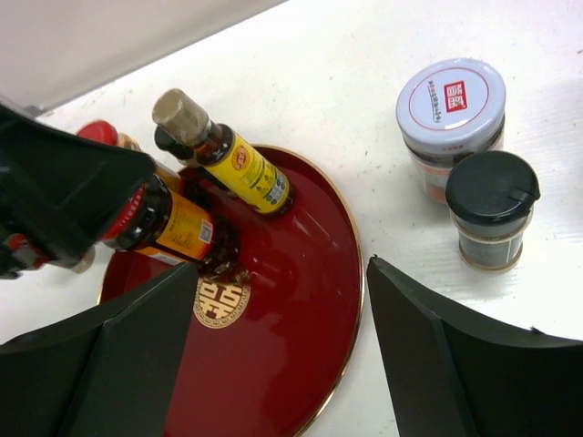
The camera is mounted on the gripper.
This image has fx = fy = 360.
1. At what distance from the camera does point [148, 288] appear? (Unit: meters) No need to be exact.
0.11 m
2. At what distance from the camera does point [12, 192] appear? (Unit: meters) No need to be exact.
0.15 m
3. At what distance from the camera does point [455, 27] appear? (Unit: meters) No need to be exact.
0.34 m
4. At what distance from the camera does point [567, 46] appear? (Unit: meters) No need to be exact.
0.29 m
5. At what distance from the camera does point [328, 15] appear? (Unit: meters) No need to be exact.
0.43 m
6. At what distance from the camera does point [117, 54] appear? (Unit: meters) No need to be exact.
0.62 m
